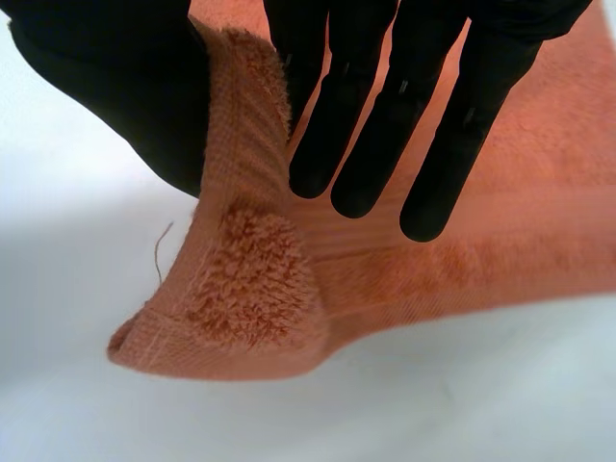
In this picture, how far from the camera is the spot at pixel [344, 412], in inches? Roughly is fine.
9
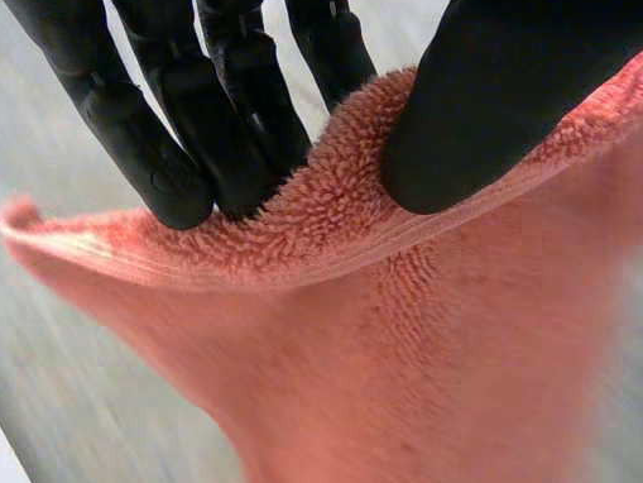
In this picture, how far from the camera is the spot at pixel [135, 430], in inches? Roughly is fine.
23
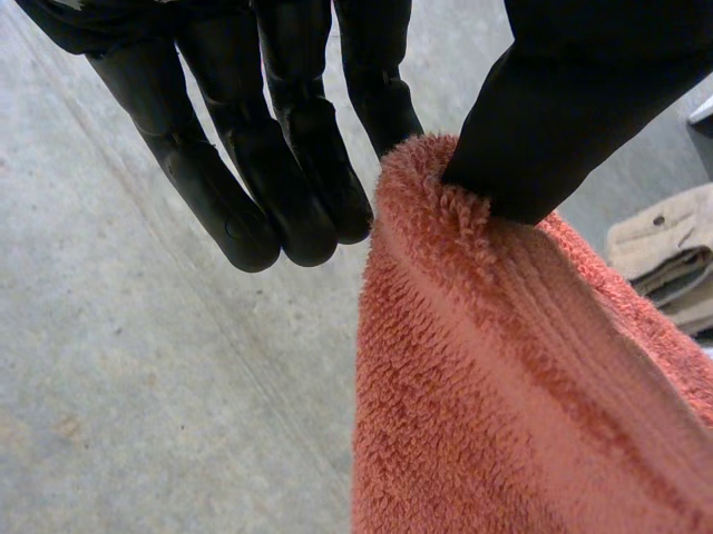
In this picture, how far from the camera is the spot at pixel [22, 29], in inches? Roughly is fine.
26
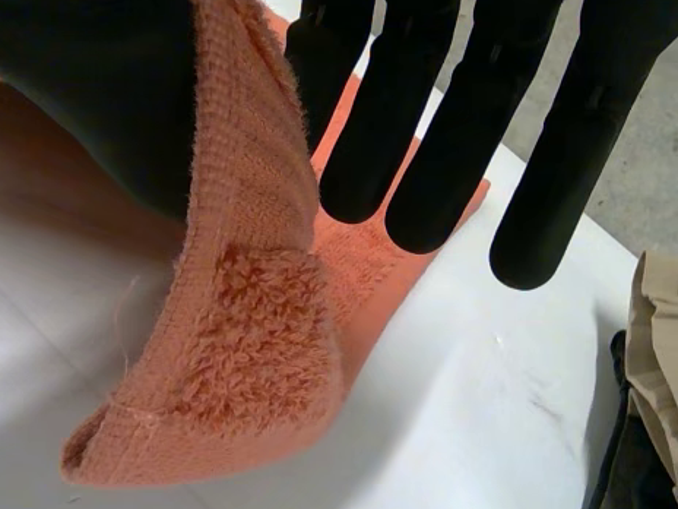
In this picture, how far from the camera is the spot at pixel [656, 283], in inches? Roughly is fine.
13
